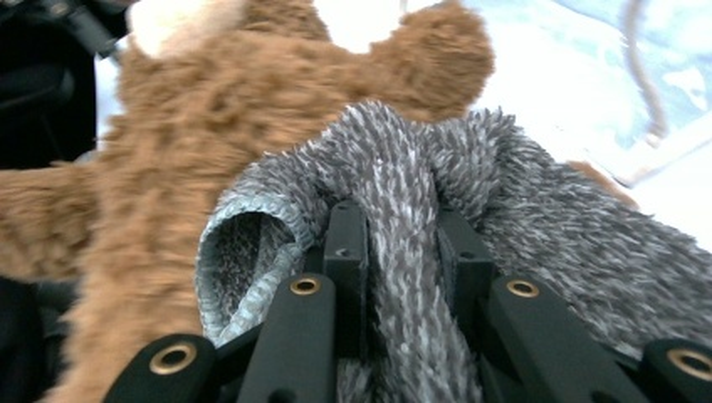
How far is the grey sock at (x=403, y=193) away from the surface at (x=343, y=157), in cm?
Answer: 2.8
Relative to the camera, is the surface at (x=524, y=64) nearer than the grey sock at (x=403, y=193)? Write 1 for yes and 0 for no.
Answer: 0
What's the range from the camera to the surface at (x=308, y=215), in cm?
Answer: 9.4
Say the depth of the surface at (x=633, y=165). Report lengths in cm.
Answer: 18.4
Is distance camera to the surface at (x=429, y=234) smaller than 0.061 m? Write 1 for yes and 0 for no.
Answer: 0
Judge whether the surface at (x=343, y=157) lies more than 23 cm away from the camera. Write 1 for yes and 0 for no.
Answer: 0
